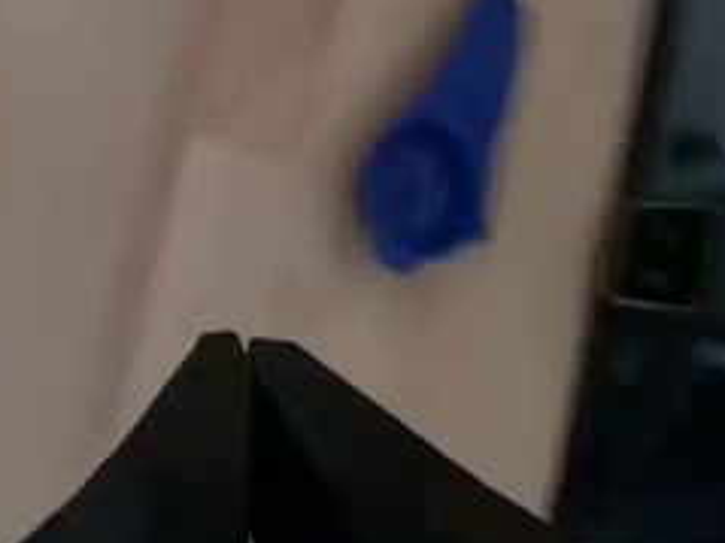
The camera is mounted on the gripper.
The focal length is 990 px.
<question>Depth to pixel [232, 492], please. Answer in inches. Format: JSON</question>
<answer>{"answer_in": 2.7}</answer>
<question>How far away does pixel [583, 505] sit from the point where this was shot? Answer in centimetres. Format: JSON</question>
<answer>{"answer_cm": 44.5}</answer>
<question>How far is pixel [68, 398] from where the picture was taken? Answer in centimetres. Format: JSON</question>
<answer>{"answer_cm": 31.3}</answer>
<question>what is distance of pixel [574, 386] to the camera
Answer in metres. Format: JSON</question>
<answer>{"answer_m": 0.444}</answer>
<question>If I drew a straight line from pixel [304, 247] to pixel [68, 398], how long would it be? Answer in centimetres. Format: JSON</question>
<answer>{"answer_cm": 10.3}</answer>
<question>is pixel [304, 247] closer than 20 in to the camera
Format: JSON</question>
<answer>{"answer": true}</answer>
